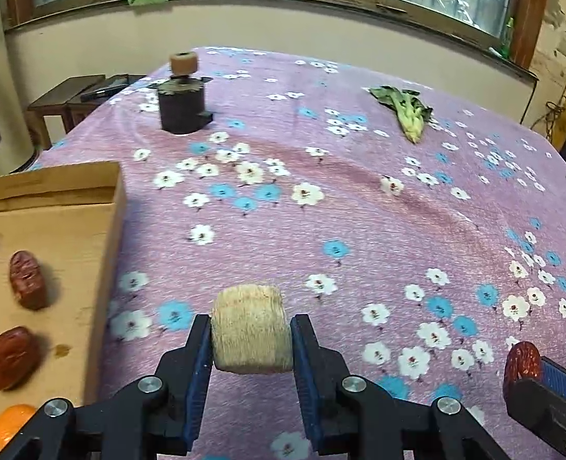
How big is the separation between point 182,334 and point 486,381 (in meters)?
0.215

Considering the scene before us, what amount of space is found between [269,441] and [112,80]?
5.010ft

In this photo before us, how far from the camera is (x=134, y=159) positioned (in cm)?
29.8

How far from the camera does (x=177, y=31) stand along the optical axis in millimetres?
1145

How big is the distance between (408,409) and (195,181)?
0.862 feet

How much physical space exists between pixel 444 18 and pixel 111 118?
4.532ft

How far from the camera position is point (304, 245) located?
249mm

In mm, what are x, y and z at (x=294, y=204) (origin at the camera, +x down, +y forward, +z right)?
(-23, 282, 10)

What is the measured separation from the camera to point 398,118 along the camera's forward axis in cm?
43.1

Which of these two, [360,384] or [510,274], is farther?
[510,274]

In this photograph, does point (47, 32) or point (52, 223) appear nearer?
point (52, 223)

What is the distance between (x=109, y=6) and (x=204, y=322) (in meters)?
1.617

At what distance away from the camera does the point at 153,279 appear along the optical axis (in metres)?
0.208

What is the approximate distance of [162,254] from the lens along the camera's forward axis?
8.87 inches

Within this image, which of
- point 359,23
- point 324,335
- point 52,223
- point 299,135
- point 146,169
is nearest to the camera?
point 324,335

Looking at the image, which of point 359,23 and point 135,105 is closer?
point 135,105

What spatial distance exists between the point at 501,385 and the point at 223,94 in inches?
19.16

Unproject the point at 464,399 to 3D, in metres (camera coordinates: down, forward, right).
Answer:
(0.110, 0.167, 0.126)

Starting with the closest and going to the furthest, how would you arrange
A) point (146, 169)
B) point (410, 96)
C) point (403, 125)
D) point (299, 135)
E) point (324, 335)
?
point (324, 335) < point (146, 169) < point (299, 135) < point (403, 125) < point (410, 96)

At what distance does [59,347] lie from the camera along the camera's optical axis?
0.148 meters

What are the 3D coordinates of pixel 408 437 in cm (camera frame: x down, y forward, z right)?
(5.2, 6.5, 3.4)

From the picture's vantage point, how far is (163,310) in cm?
19.3

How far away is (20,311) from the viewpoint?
0.513 feet
